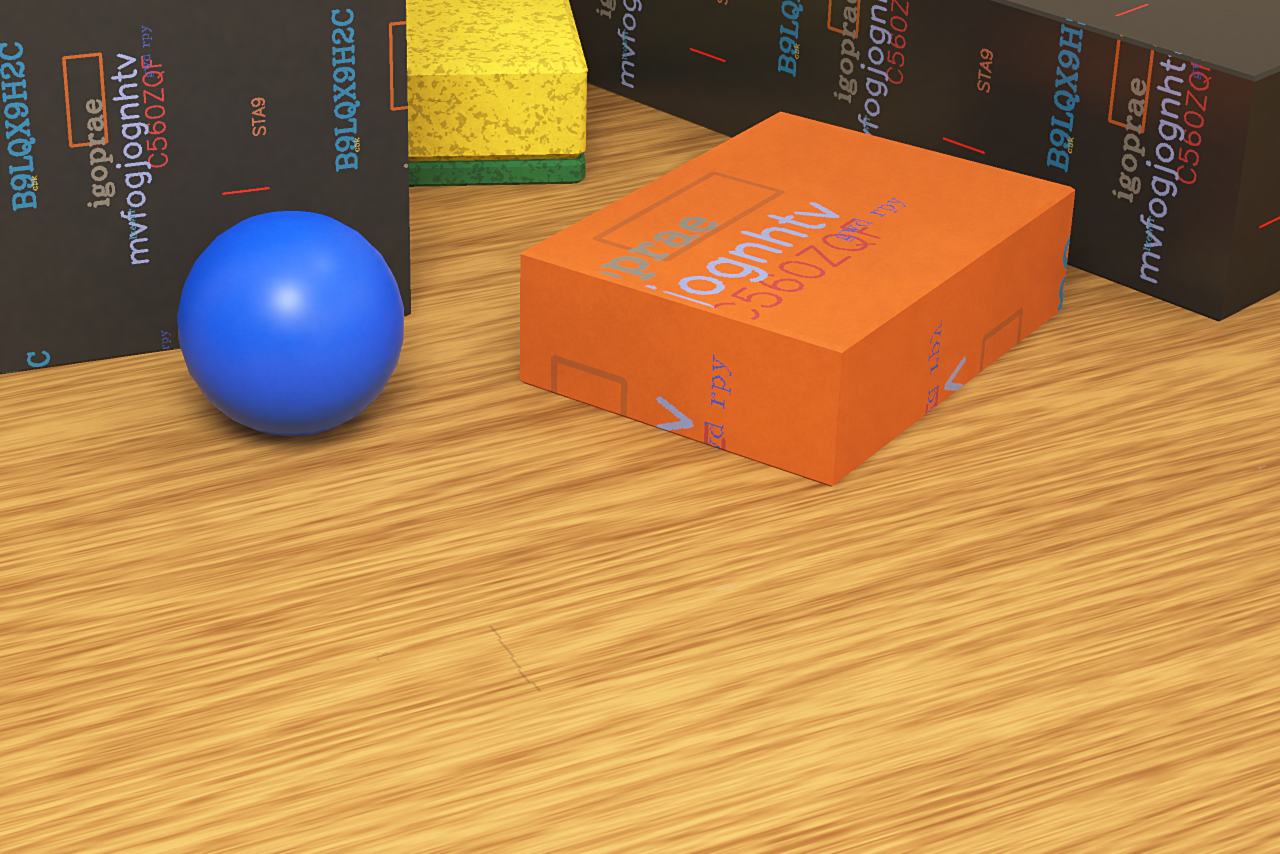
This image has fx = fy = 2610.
The ball at [291, 323] and the spot at pixel [770, 66]: which of them is farther from the lens?
Of the ball at [291, 323] and the spot at pixel [770, 66], the one sitting further away is the spot at pixel [770, 66].

How far does the box at [795, 292] lie from the point of view of this shot? Measure in centimeters.
The photo places the box at [795, 292] at a depth of 49.8 centimetres.

Range to the spot at pixel [68, 133]? Measure in centimeters.
The spot at pixel [68, 133] sits 50.5 centimetres from the camera.

Give me the depth of the spot at pixel [1063, 250]. Measure in centimeters.
Measured from the camera, the spot at pixel [1063, 250] is 55.3 centimetres away.

Check: the spot at pixel [718, 319] nearer than 100 centimetres to camera? Yes or no?
Yes

For the spot at pixel [513, 122] and the spot at pixel [1273, 722], which is farther from the camera?
For the spot at pixel [513, 122] versus the spot at pixel [1273, 722], the deeper object is the spot at pixel [513, 122].

In three-dimensional space, how far apart are the ball at [291, 323] and the box at [795, 292]? Measure in centimeters.
Measured in 3D, the distance from the ball at [291, 323] to the box at [795, 292] is 9.6 centimetres.

Please compute the straight-line distance between the spot at pixel [513, 122] and the spot at pixel [770, 66]. Measure in centimeters.
distance from the spot at pixel [513, 122] to the spot at pixel [770, 66] is roughly 6.6 centimetres

